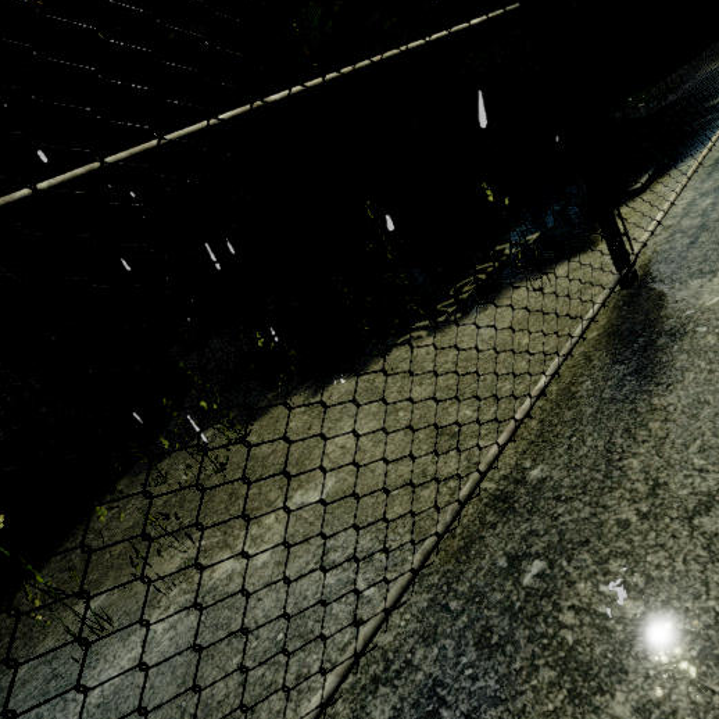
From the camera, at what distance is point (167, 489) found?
12.8ft

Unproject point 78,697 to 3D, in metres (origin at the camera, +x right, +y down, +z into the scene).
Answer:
(-1.26, 1.53, 2.04)

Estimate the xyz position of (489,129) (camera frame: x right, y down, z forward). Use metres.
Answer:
(1.45, -2.52, 4.91)

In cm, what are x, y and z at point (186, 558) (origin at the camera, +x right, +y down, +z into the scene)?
(-99, 116, 261)

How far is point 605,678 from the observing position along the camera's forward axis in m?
0.97

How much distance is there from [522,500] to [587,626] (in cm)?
50

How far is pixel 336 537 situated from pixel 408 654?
0.73 meters

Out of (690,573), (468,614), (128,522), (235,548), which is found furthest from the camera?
(128,522)

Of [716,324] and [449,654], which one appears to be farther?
[716,324]

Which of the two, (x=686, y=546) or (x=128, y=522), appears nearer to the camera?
(x=686, y=546)

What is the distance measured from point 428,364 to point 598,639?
7.07 ft

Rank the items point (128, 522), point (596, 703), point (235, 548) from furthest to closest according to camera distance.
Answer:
point (128, 522), point (235, 548), point (596, 703)

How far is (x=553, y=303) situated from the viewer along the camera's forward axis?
9.24 ft

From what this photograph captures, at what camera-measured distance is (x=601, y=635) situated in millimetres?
1050

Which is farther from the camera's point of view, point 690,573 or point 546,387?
point 546,387

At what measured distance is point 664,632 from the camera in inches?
38.8

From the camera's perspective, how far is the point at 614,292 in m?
2.31

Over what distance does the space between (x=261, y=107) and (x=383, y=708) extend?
167 centimetres

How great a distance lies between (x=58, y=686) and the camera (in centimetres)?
221

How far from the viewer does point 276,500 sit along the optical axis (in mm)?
2606

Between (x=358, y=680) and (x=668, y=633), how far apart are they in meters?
0.86

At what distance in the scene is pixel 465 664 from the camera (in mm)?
1168

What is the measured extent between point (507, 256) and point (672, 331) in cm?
258
